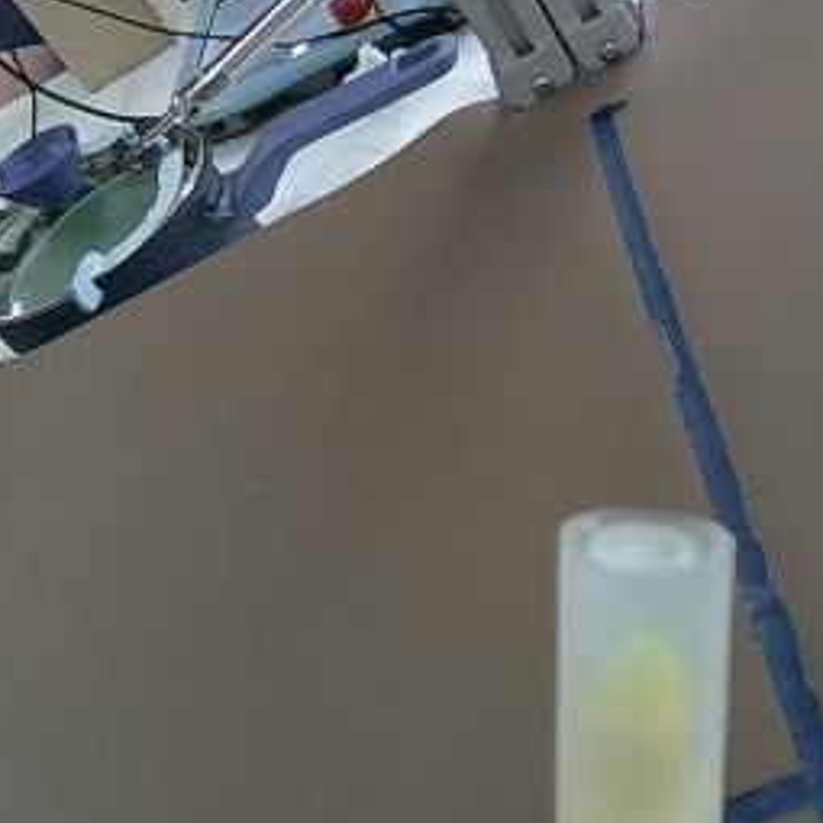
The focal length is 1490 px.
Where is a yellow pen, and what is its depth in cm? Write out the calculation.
Pixel: (643, 572)
Edges: (556, 814), (720, 816)
Apparent size = sqrt((720 - 556)**2 + (816 - 814)**2) = 164 px
Actual size ~ 1.5 cm
Distance from the camera = focal length * actual size / apparent size = 1490 * 1.5 / 164 = 13.6 cm
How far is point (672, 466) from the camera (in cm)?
46.4
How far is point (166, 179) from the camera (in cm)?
83.2
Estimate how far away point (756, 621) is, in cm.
40.4
